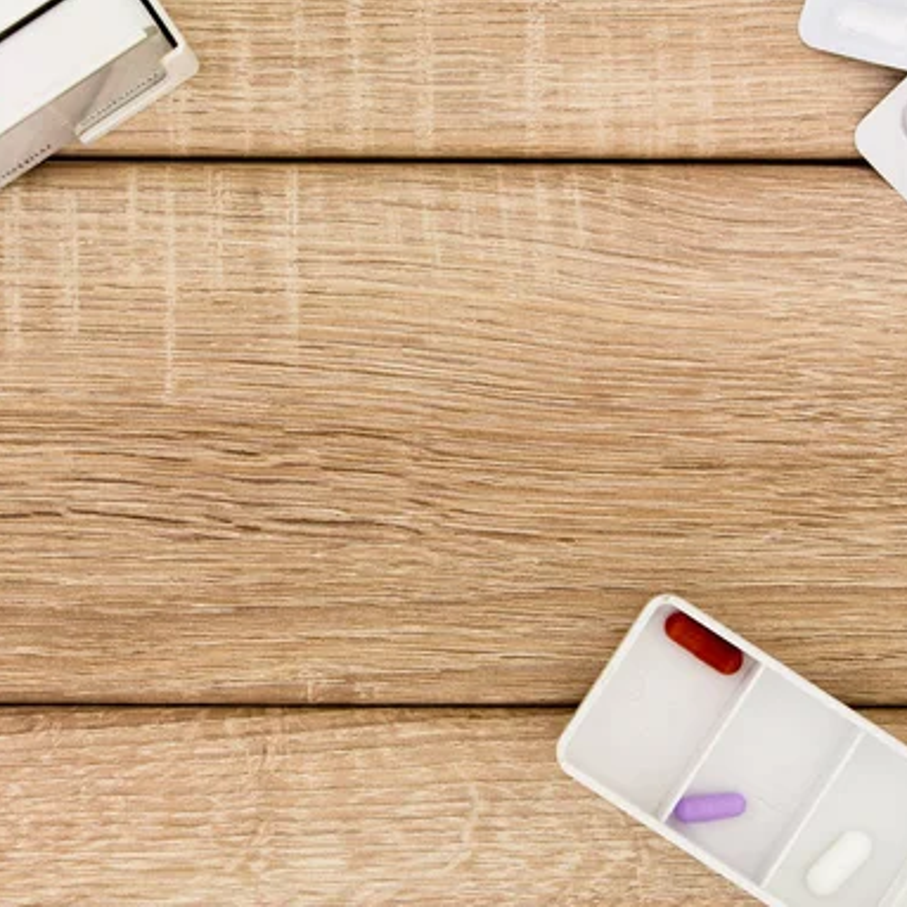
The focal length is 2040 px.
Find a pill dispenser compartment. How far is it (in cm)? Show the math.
Position in the image: (766, 770)
Endpoints: (711, 853), (813, 697)
Apparent size = sqrt((813 - 711)**2 + (853 - 697)**2) = 186 px
True size ~ 3.9 cm
Depth = focal length * true size / apparent size = 2040 * 3.9 / 186 = 42.8 cm
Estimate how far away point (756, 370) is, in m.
0.438
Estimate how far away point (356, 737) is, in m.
0.438
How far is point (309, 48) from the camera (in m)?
0.433
